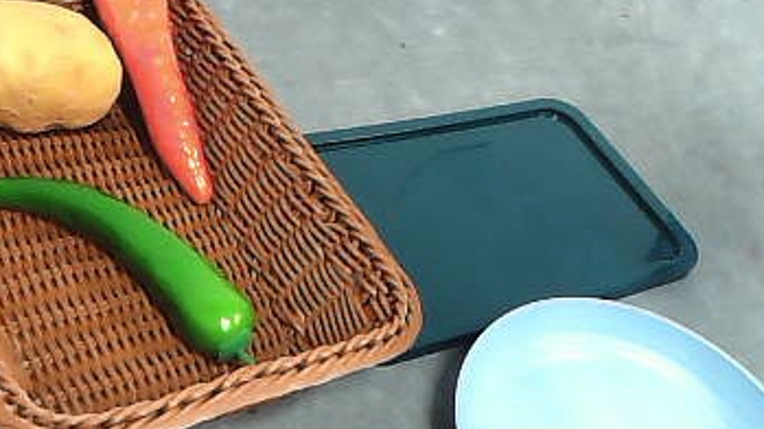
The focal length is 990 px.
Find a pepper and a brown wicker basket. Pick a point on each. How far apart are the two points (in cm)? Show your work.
Pepper: pixel (211, 314), depth: about 43.2 cm
Brown wicker basket: pixel (75, 364), depth: about 42.9 cm
Offset across the image: about 6.2 cm
Depth offset = 43.2 - 42.9 = 0.3 cm
Distance = sqrt(offset across the image^2 + depth offset^2) = sqrt(6.2^2 + 0.3^2) = 6.2 cm
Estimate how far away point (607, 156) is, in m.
0.65
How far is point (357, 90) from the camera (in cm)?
62.8
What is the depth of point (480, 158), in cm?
61.8
